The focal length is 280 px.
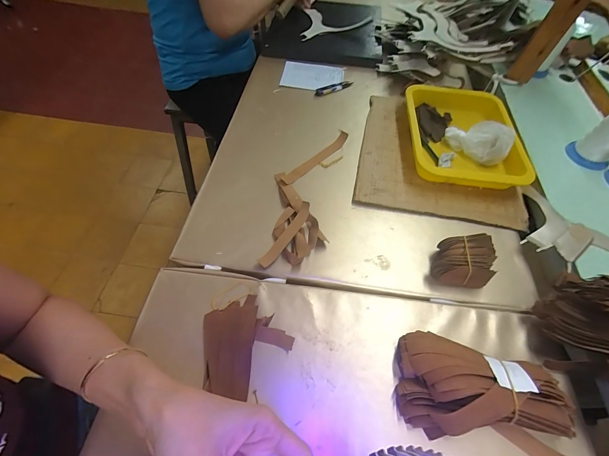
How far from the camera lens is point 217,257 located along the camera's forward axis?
0.40m

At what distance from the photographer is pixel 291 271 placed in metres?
0.40

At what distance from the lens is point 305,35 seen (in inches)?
24.50

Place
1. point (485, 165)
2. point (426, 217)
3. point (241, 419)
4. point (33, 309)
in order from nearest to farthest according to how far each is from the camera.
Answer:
point (241, 419) → point (33, 309) → point (426, 217) → point (485, 165)

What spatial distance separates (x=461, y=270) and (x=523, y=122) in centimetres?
59.4

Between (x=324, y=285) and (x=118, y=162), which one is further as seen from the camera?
(x=118, y=162)

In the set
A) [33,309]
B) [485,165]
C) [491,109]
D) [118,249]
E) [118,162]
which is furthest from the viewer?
[118,162]

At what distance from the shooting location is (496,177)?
0.45 m

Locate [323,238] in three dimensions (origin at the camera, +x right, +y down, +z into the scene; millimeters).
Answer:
(27, 15, 413)

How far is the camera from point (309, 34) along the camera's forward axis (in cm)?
62.9

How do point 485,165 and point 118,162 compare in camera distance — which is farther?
point 118,162

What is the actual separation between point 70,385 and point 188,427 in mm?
156

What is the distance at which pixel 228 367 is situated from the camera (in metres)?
0.32

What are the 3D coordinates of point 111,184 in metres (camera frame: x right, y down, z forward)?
(-0.869, -0.195, 1.279)

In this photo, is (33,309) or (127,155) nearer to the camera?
(33,309)

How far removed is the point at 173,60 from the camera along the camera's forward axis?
26.56 inches

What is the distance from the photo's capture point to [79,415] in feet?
1.12

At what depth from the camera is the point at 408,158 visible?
50.2cm

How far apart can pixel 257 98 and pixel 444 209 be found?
422 millimetres

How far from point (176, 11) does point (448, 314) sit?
29.01 inches

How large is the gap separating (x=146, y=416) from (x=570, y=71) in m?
0.94

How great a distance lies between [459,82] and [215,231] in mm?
587

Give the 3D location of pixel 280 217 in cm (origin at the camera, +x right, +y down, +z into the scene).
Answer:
(-3.7, -1.7, 44.2)
